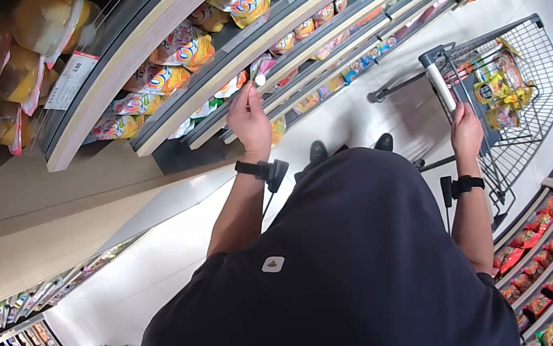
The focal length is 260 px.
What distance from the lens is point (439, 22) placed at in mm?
1135

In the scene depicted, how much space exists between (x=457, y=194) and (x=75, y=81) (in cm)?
71.3

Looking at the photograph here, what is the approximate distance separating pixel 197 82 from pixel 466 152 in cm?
58.3

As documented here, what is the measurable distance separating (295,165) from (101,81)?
1.33 m

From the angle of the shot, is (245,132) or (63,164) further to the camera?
(245,132)

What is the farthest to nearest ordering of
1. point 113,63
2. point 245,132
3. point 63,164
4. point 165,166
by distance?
1. point 165,166
2. point 245,132
3. point 63,164
4. point 113,63

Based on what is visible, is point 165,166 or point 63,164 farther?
point 165,166

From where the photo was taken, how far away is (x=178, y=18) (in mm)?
223

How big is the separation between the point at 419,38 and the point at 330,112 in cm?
71.9

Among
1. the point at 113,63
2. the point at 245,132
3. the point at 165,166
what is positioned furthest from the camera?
the point at 165,166

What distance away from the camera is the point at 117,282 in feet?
6.59

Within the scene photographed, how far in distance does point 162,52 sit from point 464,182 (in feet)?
2.06

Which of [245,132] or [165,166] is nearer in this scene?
[245,132]

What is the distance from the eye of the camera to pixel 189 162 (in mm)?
1070

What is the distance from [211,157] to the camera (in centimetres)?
119.1

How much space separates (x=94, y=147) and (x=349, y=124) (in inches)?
51.70

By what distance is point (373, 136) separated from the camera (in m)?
1.43

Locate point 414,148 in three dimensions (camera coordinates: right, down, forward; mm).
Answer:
(824, -129, 1359)

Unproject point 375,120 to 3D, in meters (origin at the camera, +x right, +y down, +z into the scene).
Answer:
(0.588, -0.298, 1.413)

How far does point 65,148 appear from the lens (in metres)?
0.27

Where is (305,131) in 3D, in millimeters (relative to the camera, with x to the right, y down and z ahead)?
(174, -241, 1505)

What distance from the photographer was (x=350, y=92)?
139.3 centimetres

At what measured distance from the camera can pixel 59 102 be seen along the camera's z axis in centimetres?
23.0
